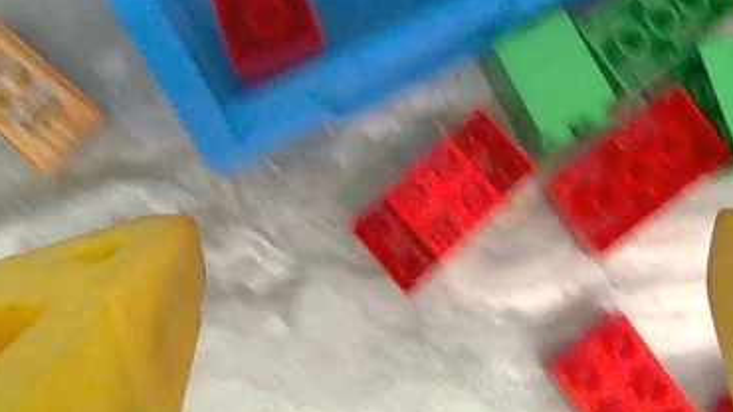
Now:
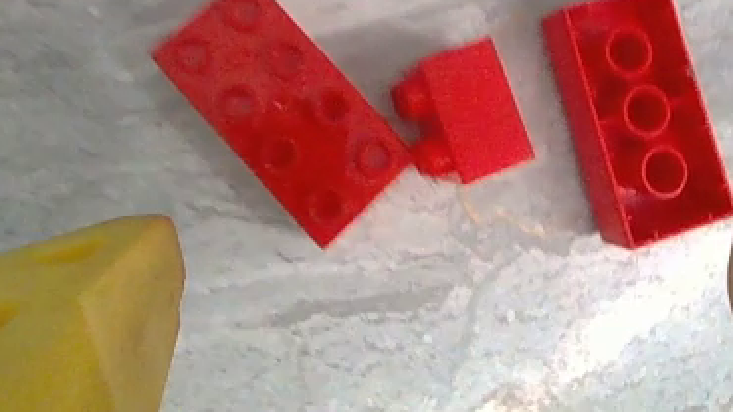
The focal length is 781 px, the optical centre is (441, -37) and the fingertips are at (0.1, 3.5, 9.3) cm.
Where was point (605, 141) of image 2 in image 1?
out of view
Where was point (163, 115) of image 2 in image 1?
[542, 411]
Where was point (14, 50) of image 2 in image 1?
[440, 345]
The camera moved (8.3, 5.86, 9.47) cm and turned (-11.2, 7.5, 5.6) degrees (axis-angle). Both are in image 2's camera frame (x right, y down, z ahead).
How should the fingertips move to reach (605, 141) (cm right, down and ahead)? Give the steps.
Match in image 1: out of view, so can't triangulate
Depth ≈ 20.9 cm
Right of the camera = (x - centre x) · depth / focal length = (605 - 441) · 20.9 / 781 = 4.4 cm
Down from the camera = (y - centre y) · depth / focal length = (141 - (-37)) · 20.9 / 781 = 4.8 cm
From the fingertips = (right, down, depth) - fingertips = (4.4, 4.8, 20.9) - (0.1, 3.5, 9.3) = (4.3, 1.3, 11.6) cm
If I closed now, would that point be between the fingertips? no
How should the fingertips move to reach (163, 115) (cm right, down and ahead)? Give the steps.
Match in image 1: (542, 411)
Lens distortion: small
Corrected for the turn = (542, 411) rotated by (11.2, -7.5, -5.6) degrees = (467, 217)
Shift in x = 467 - 163 = 304 px
Pixels from centre = 467 - 441 = 26 px
Depth = (focal length · move right - pixels from centre · move ahead) / shift = (781 · 8.3 - 26 · 9.47) / 304 = (6482.3 - 246.22) / 304 = 6236.08 / 304 = 20.5 cm
Right of the camera = (x - centre x) · depth / focal length = (163 - 441) · 20.5 / 781 = -7.3 cm
Down from the camera = (y - centre y) · depth / focal length = (115 - (-37)) · 20.5 / 781 = 4.0 cm
From the fingertips = (right, down, depth) - fingertips = (-7.3, 4.0, 20.5) - (0.1, 3.5, 9.3) = (-7.4, 0.5, 11.2) cm
If I closed now, would that point be between the fingertips? no
